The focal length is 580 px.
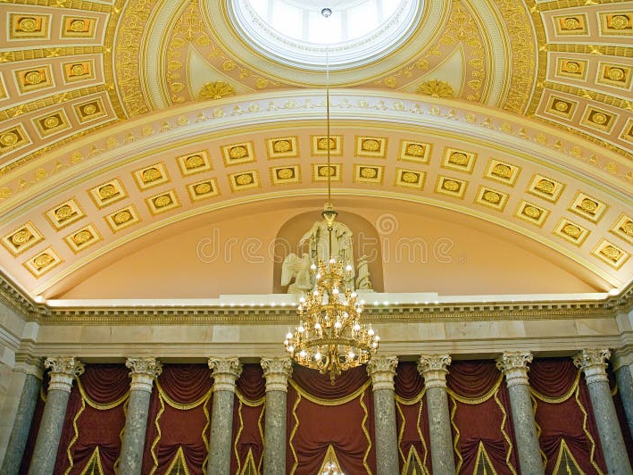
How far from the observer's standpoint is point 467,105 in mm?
11520

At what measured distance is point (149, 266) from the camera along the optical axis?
13.6 metres

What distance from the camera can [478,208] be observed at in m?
13.5

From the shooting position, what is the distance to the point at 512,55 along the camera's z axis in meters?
10.2

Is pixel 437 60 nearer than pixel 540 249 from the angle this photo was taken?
Yes

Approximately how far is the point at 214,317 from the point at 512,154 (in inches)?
281

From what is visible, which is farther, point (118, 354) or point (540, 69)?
point (118, 354)

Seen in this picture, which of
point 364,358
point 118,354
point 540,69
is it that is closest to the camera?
point 364,358

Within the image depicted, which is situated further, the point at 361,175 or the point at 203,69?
the point at 361,175

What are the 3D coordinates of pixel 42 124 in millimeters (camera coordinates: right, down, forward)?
(-4942, -2038, 10552)

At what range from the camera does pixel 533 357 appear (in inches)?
480

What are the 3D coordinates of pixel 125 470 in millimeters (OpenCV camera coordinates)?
(-3620, 4427, 11050)

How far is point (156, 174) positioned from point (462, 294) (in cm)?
727

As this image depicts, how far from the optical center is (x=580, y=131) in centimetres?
1090

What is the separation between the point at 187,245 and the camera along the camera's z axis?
45.4 feet

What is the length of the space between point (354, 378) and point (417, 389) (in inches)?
53.4

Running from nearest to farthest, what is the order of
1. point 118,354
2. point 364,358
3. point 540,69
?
point 364,358 → point 540,69 → point 118,354

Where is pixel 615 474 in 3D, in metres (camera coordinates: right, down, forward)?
(5.58, 4.42, 10.63)

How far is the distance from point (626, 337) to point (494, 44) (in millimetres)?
6565

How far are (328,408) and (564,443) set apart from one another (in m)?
4.83

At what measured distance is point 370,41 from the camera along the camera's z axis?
439 inches

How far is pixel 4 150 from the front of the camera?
34.0 ft

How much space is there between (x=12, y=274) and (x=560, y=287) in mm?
11772
